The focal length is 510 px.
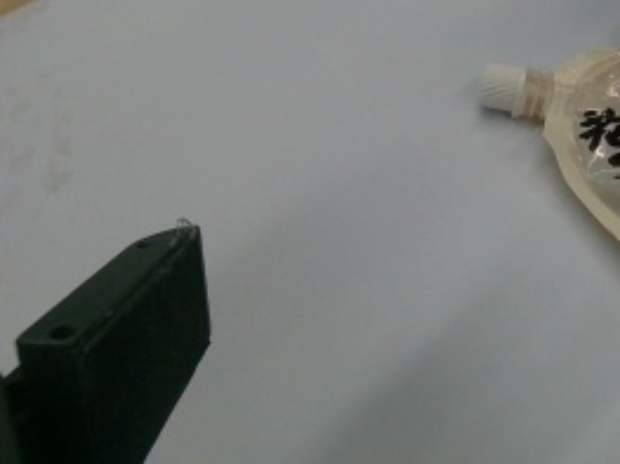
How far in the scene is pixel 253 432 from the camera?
0.158 metres

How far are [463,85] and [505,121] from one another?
0.093 feet

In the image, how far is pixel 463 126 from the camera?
203 mm

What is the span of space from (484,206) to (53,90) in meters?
0.238

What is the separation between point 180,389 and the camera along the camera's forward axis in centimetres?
9.0

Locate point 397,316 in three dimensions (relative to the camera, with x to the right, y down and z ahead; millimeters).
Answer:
(29, 28, 165)

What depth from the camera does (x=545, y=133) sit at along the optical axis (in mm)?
182

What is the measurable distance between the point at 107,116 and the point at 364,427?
0.654ft

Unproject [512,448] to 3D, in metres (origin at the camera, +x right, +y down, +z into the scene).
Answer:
(0.055, 0.059, 0.135)

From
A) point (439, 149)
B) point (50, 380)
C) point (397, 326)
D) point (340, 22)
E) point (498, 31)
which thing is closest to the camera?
point (50, 380)

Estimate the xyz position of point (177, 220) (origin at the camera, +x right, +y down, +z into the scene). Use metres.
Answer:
(-0.052, -0.005, 0.214)

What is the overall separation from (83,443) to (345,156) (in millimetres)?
159

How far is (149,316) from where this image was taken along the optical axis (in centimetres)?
8.0

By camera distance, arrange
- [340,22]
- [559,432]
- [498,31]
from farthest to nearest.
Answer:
[340,22] → [498,31] → [559,432]

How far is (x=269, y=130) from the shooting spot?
230 millimetres

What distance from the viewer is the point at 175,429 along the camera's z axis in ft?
0.542

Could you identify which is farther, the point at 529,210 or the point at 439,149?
the point at 439,149

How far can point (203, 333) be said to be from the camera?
0.320 ft

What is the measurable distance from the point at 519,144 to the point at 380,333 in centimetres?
9.2

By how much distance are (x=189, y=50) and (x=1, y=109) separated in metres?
0.105

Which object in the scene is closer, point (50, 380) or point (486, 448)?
point (50, 380)

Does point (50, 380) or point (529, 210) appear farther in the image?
point (529, 210)

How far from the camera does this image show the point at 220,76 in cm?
26.2
